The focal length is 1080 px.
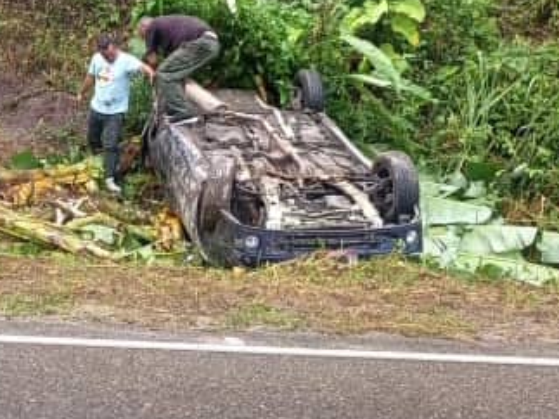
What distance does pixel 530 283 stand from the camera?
8210mm

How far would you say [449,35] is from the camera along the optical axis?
43.4ft

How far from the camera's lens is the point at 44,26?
1529cm

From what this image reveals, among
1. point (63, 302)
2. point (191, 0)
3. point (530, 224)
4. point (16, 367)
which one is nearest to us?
point (16, 367)

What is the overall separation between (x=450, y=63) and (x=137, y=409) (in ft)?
29.9

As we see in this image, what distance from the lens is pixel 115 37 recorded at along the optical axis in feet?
49.4

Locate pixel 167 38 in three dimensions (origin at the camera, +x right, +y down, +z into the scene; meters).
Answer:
(-1.13, -1.71, 10.78)

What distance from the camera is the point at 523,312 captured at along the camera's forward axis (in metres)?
7.02

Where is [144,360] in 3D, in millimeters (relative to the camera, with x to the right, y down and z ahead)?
(-679, 762, 5406)

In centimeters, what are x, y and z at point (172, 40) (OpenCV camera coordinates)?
(-107, -169, 1077)

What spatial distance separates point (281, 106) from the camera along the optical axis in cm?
1172

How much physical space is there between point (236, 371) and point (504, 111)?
23.6 ft

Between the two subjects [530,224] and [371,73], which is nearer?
[530,224]

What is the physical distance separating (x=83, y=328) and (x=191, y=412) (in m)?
1.46

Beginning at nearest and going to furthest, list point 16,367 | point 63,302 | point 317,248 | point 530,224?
1. point 16,367
2. point 63,302
3. point 317,248
4. point 530,224

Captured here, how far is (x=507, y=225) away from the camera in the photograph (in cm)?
966

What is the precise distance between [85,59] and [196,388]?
33.3 feet

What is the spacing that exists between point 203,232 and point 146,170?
2.92 m

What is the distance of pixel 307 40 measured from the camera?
12225 mm

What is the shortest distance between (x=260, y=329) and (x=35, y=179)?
4949 millimetres

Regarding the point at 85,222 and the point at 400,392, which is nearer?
the point at 400,392

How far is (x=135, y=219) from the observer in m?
9.83

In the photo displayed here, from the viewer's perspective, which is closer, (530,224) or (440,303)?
(440,303)
